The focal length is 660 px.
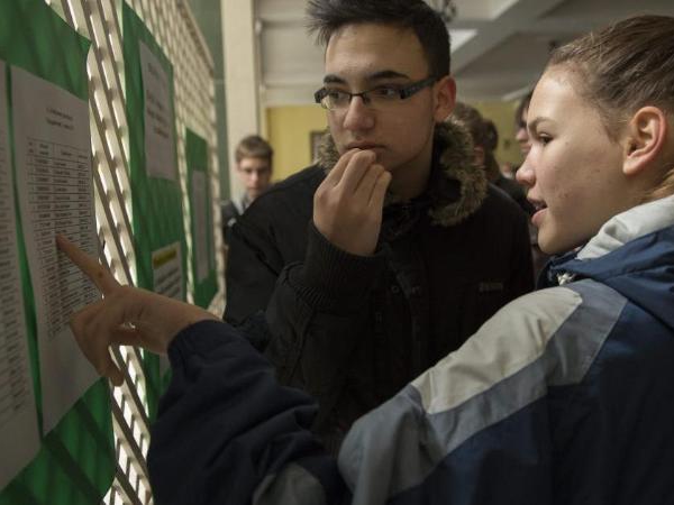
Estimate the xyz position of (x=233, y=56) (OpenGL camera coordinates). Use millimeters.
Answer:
(-570, 1076, -3664)

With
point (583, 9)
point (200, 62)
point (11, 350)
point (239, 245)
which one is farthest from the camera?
point (583, 9)

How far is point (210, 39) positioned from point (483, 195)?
1595 mm

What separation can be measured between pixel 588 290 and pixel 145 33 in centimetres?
84

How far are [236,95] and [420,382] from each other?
11.3 feet

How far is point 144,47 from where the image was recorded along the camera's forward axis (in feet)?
3.54

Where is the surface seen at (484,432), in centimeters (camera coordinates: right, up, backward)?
(12, -15, -54)

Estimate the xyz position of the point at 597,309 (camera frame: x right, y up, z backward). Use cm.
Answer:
(23, -5, -59)

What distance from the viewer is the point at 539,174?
2.54 ft

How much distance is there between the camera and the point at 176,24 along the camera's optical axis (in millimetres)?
1536

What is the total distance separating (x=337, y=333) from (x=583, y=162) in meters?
0.39

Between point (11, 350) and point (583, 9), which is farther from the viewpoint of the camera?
point (583, 9)

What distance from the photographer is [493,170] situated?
244 centimetres

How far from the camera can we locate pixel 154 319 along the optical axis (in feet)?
2.25

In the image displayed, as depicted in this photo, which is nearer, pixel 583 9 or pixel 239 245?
pixel 239 245

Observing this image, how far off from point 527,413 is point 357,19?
804 millimetres

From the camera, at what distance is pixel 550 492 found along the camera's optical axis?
0.55 m

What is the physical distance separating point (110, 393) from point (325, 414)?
1.04 ft

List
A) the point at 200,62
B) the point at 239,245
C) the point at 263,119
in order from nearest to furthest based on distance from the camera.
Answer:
the point at 239,245
the point at 200,62
the point at 263,119

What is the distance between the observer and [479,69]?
910 centimetres

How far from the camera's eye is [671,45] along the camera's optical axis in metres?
0.74

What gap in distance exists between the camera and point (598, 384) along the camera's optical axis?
0.56 m

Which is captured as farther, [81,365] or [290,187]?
[290,187]
